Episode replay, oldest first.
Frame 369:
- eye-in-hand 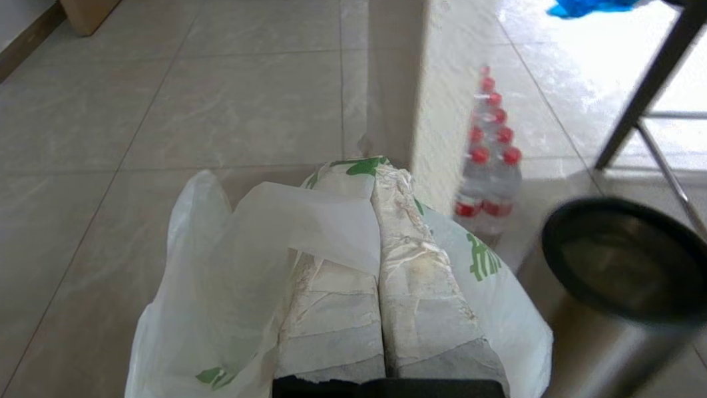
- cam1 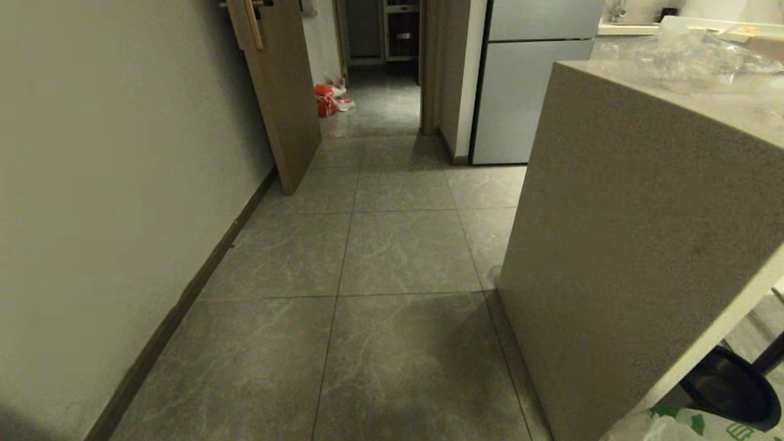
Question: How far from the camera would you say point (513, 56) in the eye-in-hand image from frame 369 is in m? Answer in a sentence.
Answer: The range from the camera to point (513, 56) in the eye-in-hand image from frame 369 is 1.50 metres.

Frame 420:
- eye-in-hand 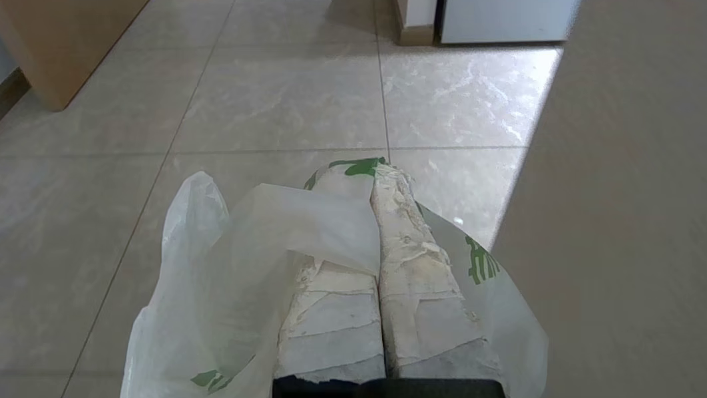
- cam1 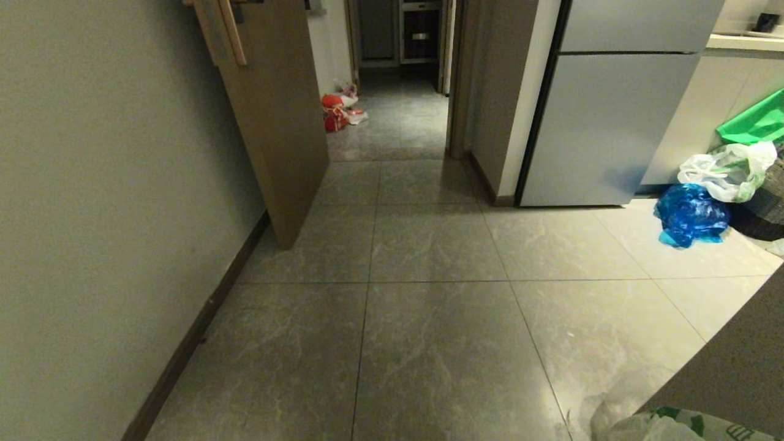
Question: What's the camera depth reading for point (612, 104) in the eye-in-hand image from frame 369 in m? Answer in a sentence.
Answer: From where the picture was taken, point (612, 104) in the eye-in-hand image from frame 369 is about 1.30 metres away.

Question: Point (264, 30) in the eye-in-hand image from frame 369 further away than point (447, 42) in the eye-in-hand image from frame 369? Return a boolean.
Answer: True

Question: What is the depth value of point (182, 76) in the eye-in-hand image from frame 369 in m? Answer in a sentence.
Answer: Point (182, 76) in the eye-in-hand image from frame 369 sits 1.44 metres from the camera.

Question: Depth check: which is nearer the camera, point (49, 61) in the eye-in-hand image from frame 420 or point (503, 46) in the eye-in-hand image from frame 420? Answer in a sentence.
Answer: Out of point (49, 61) in the eye-in-hand image from frame 420 and point (503, 46) in the eye-in-hand image from frame 420, closest to the camera is point (49, 61) in the eye-in-hand image from frame 420.

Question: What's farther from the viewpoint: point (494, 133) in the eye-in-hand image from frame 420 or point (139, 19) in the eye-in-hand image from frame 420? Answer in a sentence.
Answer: Between point (494, 133) in the eye-in-hand image from frame 420 and point (139, 19) in the eye-in-hand image from frame 420, the greater distance from the camera belongs to point (139, 19) in the eye-in-hand image from frame 420.

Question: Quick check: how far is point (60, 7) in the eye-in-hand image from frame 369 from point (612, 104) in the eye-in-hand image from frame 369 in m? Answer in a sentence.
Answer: Point (612, 104) in the eye-in-hand image from frame 369 lies at a distance from point (60, 7) in the eye-in-hand image from frame 369 of about 2.14 metres.

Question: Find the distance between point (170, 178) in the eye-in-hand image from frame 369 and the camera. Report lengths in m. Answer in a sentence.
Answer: Point (170, 178) in the eye-in-hand image from frame 369 lies at roughly 1.09 metres from the camera.

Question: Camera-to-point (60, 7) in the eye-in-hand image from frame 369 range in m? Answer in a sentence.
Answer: The camera sees point (60, 7) in the eye-in-hand image from frame 369 at a depth of 1.76 metres.

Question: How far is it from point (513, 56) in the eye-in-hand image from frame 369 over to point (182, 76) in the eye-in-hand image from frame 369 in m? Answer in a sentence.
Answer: Going straight from point (513, 56) in the eye-in-hand image from frame 369 to point (182, 76) in the eye-in-hand image from frame 369 covers 1.13 metres.

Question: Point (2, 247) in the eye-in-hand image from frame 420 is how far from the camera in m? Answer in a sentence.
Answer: Looking through the camera, point (2, 247) in the eye-in-hand image from frame 420 is about 0.93 metres away.

